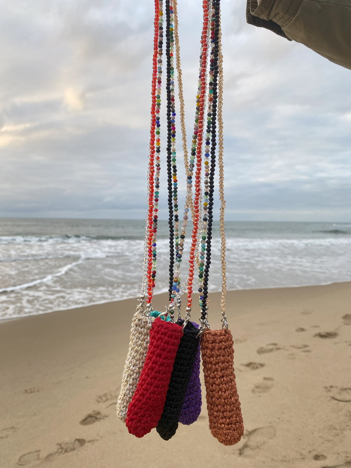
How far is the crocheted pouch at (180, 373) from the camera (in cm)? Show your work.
Edge pixels: (195, 324), (164, 440)
Physical size ≈ 10.9 cm
Apparent size = √((195 − 164)² + (440 − 324)²) = 120 px
Focal length ≈ 340 px
Distance from the camera = focal length × physical size / apparent size = 340 × 10.9 / 120 = 30.9 cm
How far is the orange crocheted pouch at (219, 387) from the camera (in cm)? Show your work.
Edge pixels: (215, 330), (228, 445)
Physical size ≈ 10.5 cm
Apparent size = √((228 − 215)² + (445 − 330)²) = 116 px
Distance from the camera = focal length × physical size / apparent size = 340 × 10.5 / 116 = 30.8 cm
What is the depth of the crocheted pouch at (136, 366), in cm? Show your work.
Edge pixels: (143, 314), (124, 422)
Physical size ≈ 10.7 cm
Apparent size = √((143 − 124)² + (422 − 314)²) = 110 px
Distance from the camera = focal length × physical size / apparent size = 340 × 10.7 / 110 = 33.1 cm
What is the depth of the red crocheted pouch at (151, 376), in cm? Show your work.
Edge pixels: (170, 322), (137, 437)
Physical size ≈ 10.7 cm
Apparent size = √((170 − 137)² + (437 − 322)²) = 120 px
Distance from the camera = focal length × physical size / apparent size = 340 × 10.7 / 120 = 30.3 cm
